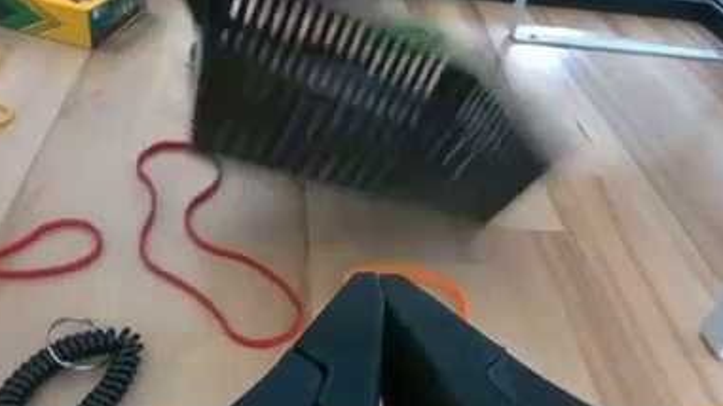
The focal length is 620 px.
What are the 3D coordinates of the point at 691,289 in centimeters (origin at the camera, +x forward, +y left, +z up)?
(30.7, -16.0, -4.2)

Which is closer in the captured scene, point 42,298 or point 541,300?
point 42,298

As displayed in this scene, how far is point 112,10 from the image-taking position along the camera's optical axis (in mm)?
400

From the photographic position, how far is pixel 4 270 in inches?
9.71

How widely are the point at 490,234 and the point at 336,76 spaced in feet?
0.43

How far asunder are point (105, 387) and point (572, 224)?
240 mm

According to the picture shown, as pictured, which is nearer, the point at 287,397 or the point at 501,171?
the point at 287,397

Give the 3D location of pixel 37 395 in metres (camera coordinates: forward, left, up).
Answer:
(0.207, 0.112, -0.067)

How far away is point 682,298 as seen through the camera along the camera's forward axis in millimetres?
301

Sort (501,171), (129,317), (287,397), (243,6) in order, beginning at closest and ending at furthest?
1. (287,397)
2. (243,6)
3. (129,317)
4. (501,171)

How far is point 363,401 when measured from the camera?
6.3cm

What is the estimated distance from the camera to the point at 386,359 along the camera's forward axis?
0.09 metres

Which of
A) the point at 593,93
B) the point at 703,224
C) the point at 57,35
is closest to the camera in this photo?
the point at 703,224

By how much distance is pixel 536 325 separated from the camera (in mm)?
273

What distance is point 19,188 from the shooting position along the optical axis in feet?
0.93

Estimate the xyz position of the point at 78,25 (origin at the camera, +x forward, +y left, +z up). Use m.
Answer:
(0.384, 0.183, 0.114)

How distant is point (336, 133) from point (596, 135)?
0.24 m

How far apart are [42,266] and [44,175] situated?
6.3cm

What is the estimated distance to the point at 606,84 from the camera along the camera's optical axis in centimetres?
46.7

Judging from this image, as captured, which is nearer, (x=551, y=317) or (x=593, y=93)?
(x=551, y=317)

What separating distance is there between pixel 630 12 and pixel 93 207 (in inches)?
20.52

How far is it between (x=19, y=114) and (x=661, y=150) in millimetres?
390

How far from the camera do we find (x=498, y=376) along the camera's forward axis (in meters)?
0.07
